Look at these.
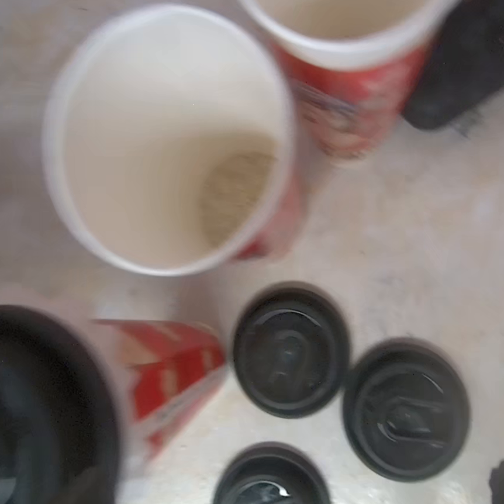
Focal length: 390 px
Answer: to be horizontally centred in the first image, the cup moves right.
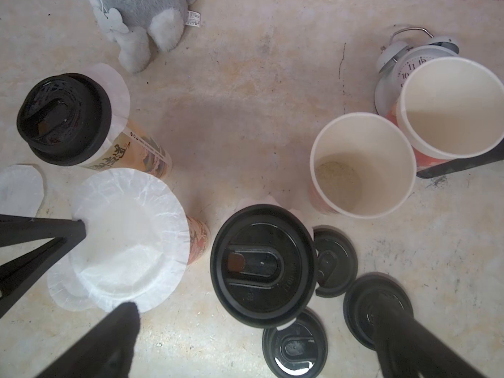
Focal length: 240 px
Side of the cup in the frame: right.
